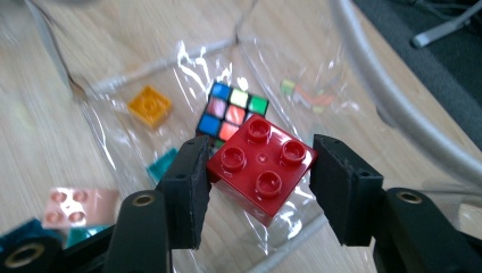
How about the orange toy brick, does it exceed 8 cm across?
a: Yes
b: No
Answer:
b
